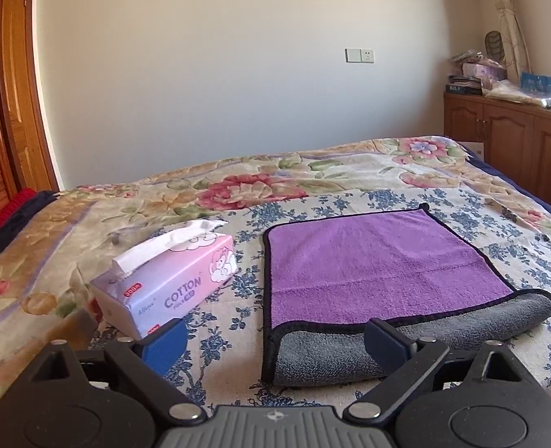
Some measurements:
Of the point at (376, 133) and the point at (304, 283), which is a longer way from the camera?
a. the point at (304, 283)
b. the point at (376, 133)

b.

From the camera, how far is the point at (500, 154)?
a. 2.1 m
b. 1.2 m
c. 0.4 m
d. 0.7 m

b.

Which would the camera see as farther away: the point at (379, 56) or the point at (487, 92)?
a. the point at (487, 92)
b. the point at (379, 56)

b.

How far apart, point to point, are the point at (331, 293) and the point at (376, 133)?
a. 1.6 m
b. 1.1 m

a.

